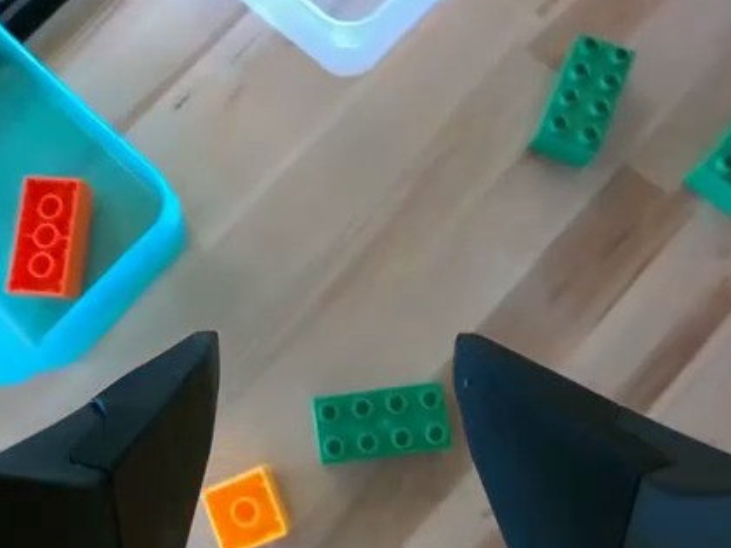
Which side should I shove the small orange block @ [242, 514] from, left or right, so it slides out of the frame across the closer side edge? Answer in JSON. -> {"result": "right"}
Moving your eyes downward from the top of the picture, which do you hit first: the green block @ [382, 424] or the red block @ [49, 236]? Answer in JSON. -> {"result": "the red block"}
Camera's view: is rightward or leftward the way to push the small orange block @ [242, 514] so it ends up touching the red block @ [49, 236]? Answer in JSON. -> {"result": "leftward"}
Which side of the red block @ [49, 236] is its far side from the gripper, right or left, as the camera sees it? Answer in JSON. -> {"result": "left"}
